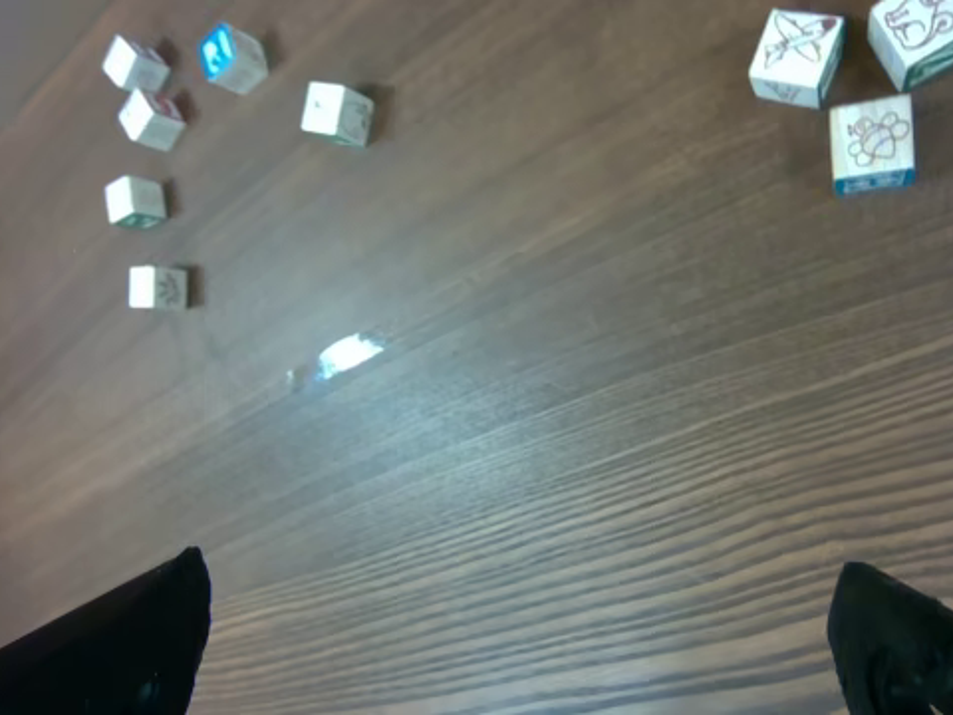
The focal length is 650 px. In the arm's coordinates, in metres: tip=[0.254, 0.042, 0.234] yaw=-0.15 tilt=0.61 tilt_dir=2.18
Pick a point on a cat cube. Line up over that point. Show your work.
Cat cube: pixel (801, 40)
Spot straight below the gripper: (739, 429)
Error right in the picture ≈ 0.029 m
Error up in the picture ≈ 0.172 m
Picture right, in the arm's axes = (cos(yaw), sin(yaw)) = (cos(-0.15), sin(-0.15)) = (0.989, -0.149)
Picture up, in the arm's axes = (-sin(yaw), cos(yaw)) = (0.149, 0.989)
Move = error right × picture right + error up × picture up = 0.029 × (0.989, -0.149) + 0.172 × (0.149, 0.989) = (0.054, 0.166) m
Goal = tip + move = (0.254, 0.042) + (0.054, 0.166) = (0.308, 0.208) m
Distance to move = √(0.054² + 0.166²) = 0.175 m
Lined up before the move (within 0.02 m)? 0.175 ≥ 0.02, so no
